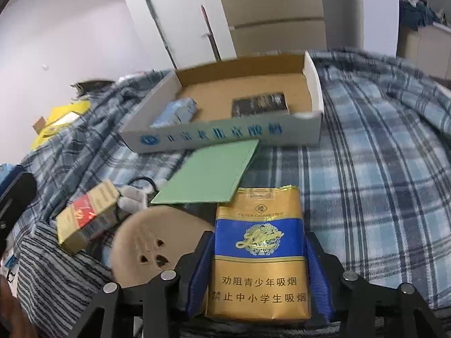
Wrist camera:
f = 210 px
Q1. the blue-and-gold pack at (260, 265) how wide
A1. 4.7 cm

Q2. What's the depth to the blue-and-gold pack at (260, 265)?
A2. 9.6 cm

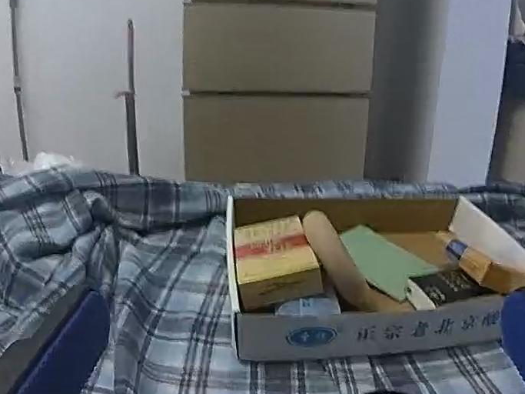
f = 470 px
Q3. the box at (274, 258) how wide
A3. 5.5 cm

Q4. What's the depth to the box at (274, 258)?
A4. 32.0 cm

